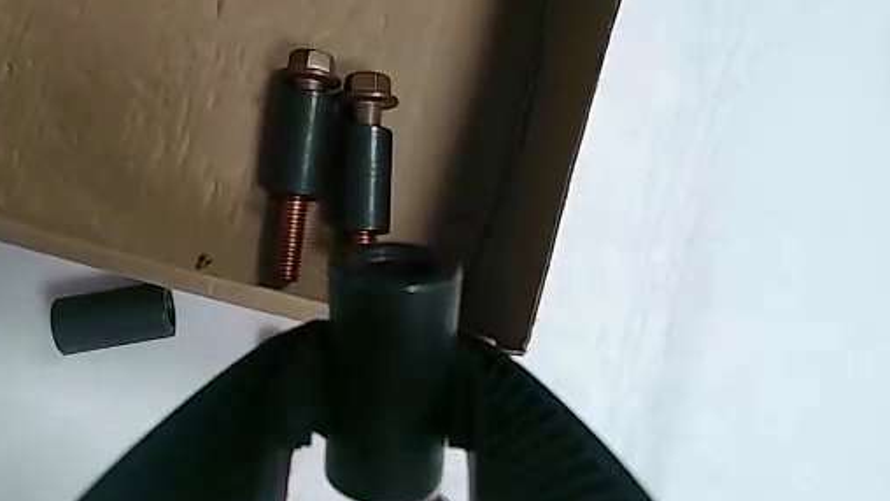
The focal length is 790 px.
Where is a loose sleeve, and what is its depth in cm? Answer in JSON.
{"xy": [111, 323], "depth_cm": 23.7}
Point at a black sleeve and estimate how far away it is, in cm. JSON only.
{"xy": [391, 326], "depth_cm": 12.3}
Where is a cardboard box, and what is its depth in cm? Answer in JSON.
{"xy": [84, 83], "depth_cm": 25.8}
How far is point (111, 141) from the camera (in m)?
0.257
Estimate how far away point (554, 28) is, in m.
0.262
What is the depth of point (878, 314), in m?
0.277
